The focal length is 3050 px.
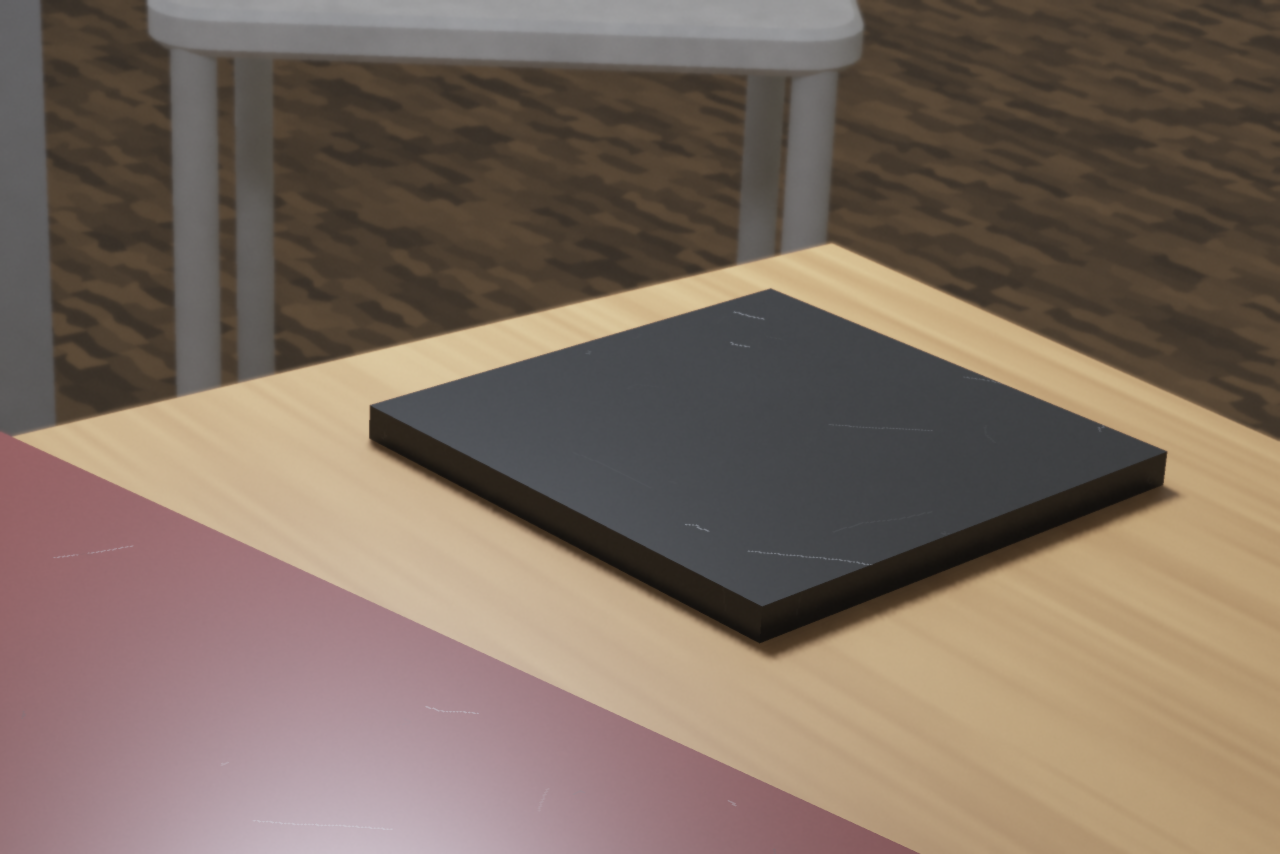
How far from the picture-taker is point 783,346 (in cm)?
49.7

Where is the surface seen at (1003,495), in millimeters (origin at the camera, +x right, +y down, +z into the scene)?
(53, 10, 446)

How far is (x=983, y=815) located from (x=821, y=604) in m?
0.05

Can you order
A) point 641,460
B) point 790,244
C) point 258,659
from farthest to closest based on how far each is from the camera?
point 790,244 → point 641,460 → point 258,659

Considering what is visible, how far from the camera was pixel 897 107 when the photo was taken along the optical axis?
3.27m

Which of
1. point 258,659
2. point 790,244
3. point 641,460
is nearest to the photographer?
point 258,659

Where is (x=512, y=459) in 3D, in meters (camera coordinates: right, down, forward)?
(-0.019, 0.005, 0.451)

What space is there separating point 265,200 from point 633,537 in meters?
1.89

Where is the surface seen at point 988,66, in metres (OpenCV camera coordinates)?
(0.392, -0.405, 3.425)

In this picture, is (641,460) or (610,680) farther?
(641,460)

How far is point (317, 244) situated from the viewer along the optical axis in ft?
9.18

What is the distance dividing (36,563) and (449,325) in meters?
2.21

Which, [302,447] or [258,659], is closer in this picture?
[258,659]

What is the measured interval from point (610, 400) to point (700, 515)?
43 millimetres

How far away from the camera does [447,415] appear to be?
465 mm

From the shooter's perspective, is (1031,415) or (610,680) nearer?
(610,680)

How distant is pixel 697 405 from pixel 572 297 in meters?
2.23

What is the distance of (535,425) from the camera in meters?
0.46

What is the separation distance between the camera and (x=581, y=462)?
0.45 metres

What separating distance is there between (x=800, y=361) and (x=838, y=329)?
0.02 meters

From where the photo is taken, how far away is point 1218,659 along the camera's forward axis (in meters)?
0.41

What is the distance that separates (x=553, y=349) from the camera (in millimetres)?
507

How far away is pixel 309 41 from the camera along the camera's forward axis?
1835mm
